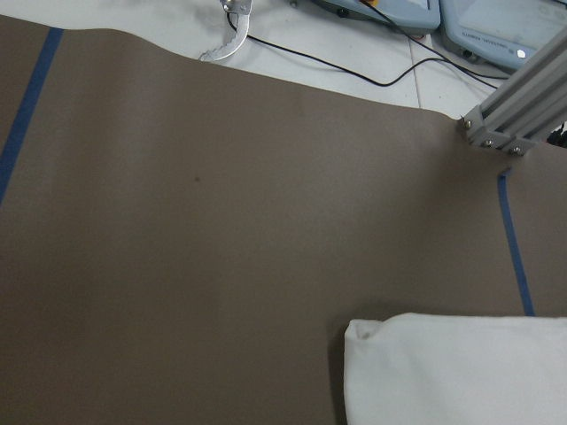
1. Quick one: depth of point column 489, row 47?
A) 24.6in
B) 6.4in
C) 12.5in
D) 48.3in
A
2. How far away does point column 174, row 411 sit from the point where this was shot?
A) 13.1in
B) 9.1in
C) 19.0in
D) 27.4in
B
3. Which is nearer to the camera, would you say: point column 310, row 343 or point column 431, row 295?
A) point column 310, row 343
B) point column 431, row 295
A
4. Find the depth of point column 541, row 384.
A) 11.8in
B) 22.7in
A
